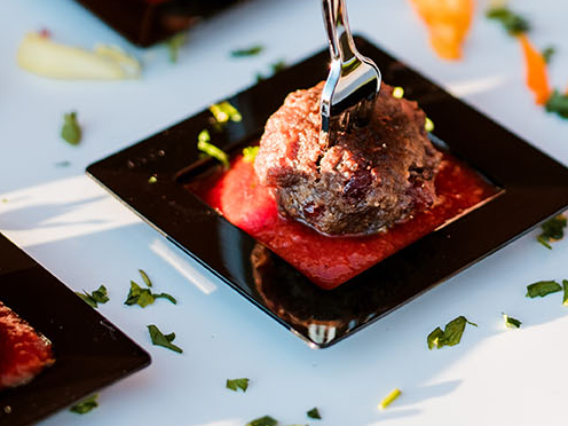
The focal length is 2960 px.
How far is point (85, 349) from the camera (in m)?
0.521
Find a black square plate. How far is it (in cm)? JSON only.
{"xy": [378, 284], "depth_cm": 53.6}
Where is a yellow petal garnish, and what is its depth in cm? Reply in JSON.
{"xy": [73, 60], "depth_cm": 61.2}
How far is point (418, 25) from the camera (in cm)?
62.8
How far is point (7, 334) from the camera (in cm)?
52.4
